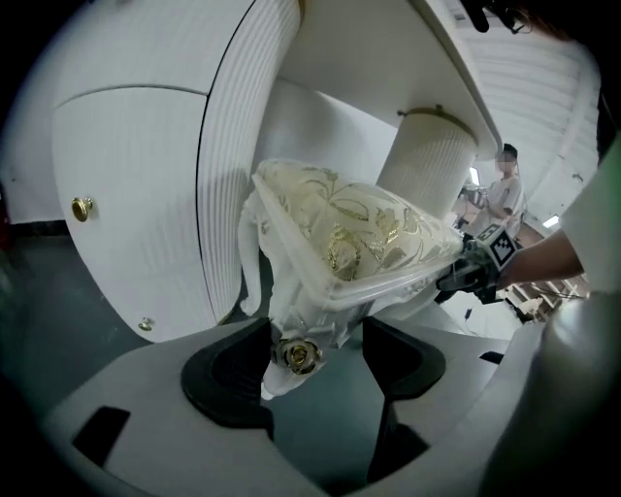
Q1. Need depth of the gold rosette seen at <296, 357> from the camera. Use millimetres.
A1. Approx. 73 millimetres

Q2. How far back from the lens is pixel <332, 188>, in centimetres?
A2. Approx. 7.1 centimetres

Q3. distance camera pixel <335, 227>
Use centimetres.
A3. Approx. 5.8 centimetres

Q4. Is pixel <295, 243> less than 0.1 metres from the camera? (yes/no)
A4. Yes

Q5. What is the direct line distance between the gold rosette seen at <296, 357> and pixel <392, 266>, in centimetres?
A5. Approx. 7.2 centimetres

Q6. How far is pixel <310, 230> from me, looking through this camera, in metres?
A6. Approx. 0.069 metres

